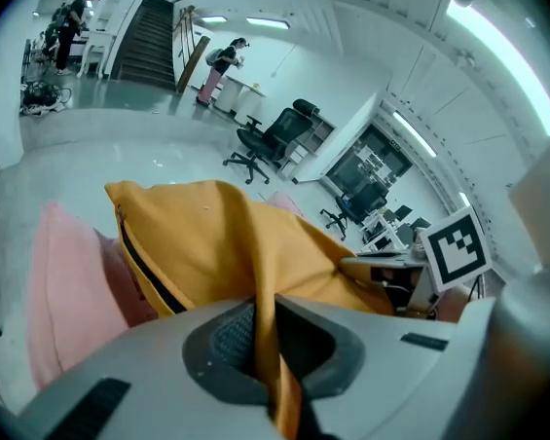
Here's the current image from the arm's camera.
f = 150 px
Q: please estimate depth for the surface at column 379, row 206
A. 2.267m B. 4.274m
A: A
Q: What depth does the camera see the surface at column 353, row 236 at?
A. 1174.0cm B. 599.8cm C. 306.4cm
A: C
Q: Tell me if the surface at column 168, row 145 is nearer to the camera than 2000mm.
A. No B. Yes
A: B
